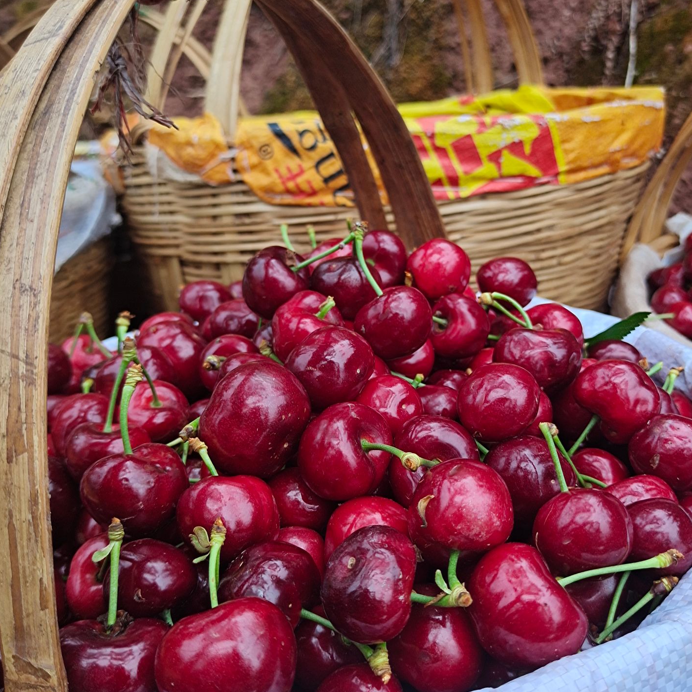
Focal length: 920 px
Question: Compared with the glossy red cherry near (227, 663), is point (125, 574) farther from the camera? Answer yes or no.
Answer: Yes.

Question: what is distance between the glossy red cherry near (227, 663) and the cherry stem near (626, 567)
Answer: Approx. 8.8 cm.

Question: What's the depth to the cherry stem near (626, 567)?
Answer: Approx. 20.1 cm.

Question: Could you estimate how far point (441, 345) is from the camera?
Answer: Approx. 28.2 cm.

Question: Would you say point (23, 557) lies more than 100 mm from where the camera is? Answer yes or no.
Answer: Yes.

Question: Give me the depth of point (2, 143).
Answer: Approx. 17.7 cm.

